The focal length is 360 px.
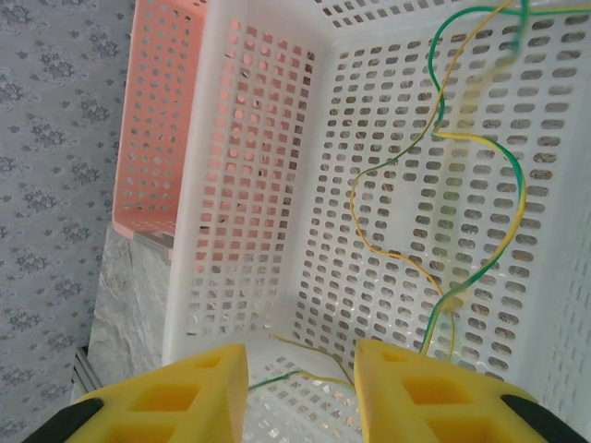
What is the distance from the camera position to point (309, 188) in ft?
1.018

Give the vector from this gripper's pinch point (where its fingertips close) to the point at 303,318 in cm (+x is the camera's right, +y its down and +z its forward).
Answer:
(0.5, 5.1, 22.7)

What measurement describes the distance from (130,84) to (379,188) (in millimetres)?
320

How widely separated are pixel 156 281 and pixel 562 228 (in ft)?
1.590

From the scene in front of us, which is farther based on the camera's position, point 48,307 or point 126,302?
point 48,307

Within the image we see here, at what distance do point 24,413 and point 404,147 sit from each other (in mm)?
888

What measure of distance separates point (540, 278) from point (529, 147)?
0.249ft

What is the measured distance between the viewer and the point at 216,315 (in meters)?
0.279

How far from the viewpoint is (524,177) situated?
20.9cm

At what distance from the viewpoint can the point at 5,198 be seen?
59.6cm

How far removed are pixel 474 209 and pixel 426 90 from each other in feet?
0.295

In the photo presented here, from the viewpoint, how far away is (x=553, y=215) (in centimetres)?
19.9

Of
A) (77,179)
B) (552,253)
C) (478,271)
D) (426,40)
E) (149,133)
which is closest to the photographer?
(552,253)

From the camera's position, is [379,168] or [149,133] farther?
[149,133]

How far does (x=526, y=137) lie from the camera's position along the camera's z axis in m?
0.209

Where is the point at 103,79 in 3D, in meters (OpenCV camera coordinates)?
(-0.350, -0.258, 0.648)

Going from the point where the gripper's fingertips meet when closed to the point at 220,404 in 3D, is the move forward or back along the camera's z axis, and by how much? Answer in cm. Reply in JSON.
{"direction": "back", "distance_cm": 2.8}

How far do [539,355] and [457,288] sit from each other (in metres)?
0.056

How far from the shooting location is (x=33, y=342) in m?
0.689

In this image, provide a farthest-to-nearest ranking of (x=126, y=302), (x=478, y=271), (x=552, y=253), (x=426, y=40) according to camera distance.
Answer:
(x=126, y=302), (x=426, y=40), (x=478, y=271), (x=552, y=253)

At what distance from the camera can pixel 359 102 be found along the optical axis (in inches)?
11.38

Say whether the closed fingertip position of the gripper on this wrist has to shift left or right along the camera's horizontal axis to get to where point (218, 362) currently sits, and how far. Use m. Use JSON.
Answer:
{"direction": "left", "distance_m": 0.018}

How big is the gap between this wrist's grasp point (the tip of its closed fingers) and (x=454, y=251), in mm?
175

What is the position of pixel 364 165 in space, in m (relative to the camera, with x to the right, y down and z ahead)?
(0.053, -0.044, 0.284)

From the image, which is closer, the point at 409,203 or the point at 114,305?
the point at 409,203

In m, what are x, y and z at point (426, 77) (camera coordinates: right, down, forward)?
(0.091, -0.101, 0.252)

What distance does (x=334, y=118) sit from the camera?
304 mm
